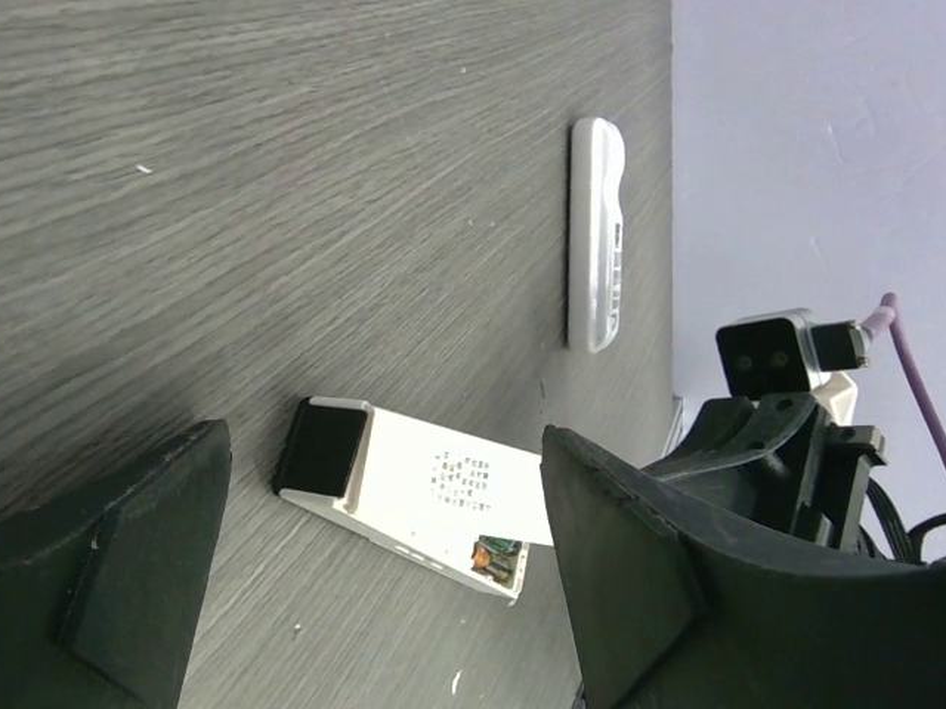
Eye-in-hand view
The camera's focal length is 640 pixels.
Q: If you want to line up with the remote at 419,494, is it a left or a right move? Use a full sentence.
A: The side of the gripper that the remote at 419,494 is on is the right.
